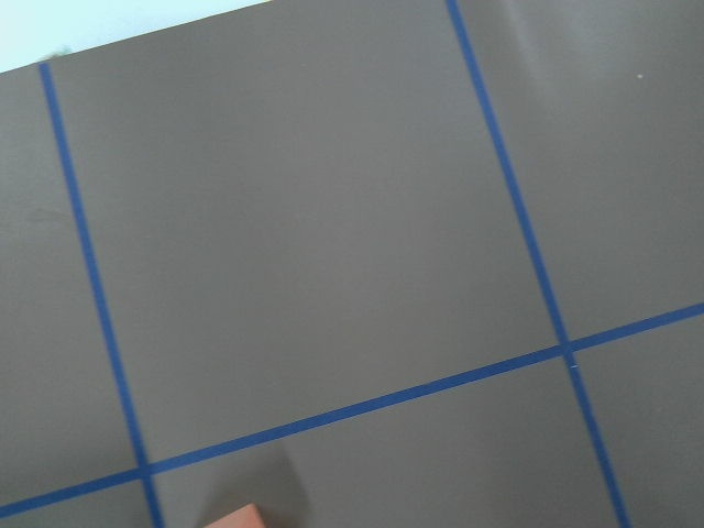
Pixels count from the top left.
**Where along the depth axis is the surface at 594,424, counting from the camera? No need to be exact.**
Estimated at 47 cm.

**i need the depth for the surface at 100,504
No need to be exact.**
It's 46 cm away.

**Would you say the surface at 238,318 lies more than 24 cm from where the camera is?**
yes

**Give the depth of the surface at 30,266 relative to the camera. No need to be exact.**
Around 47 cm.

